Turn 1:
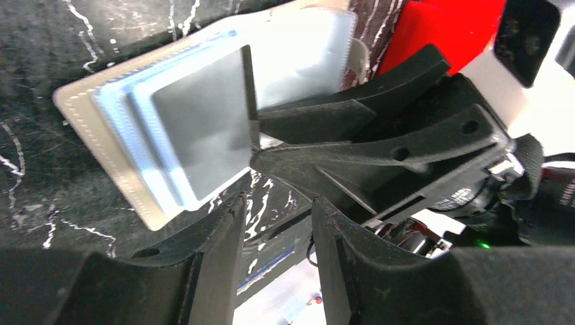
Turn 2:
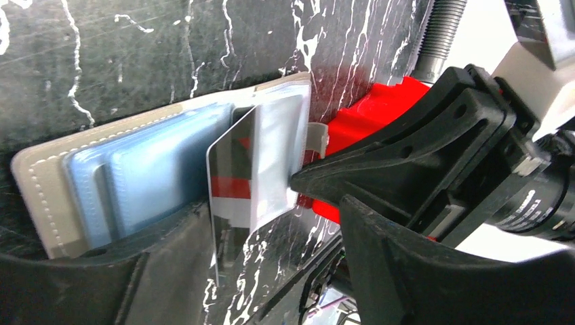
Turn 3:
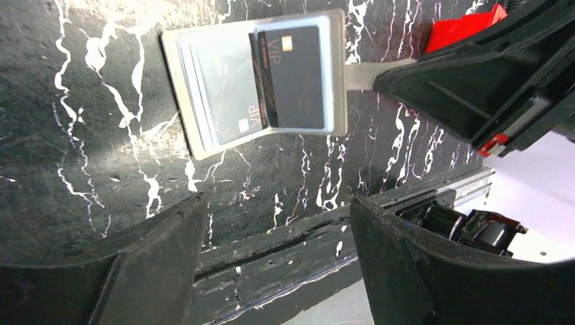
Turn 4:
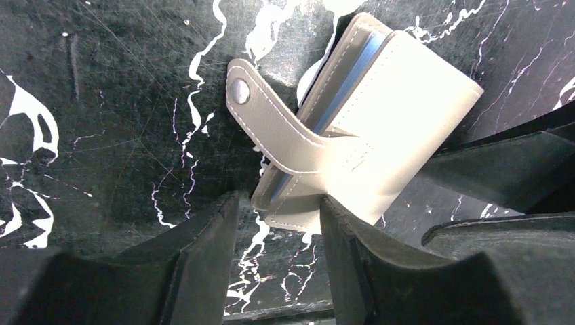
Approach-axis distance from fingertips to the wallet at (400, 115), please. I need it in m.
~0.013m.

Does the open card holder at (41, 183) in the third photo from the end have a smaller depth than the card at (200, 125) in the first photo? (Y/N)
Y.

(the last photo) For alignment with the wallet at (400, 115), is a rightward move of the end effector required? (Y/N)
Y.

